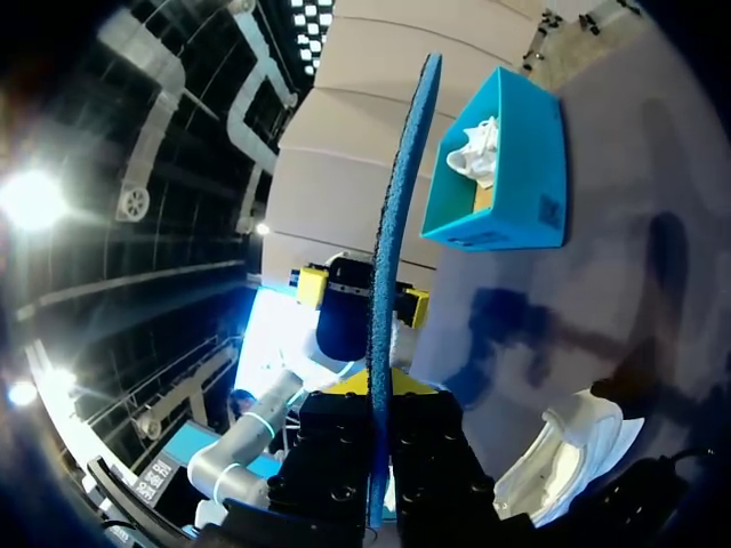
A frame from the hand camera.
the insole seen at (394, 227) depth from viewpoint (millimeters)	76
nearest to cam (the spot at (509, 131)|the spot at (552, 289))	spot at (509, 131)
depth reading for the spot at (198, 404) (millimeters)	3740
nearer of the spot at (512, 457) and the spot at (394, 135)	spot at (512, 457)
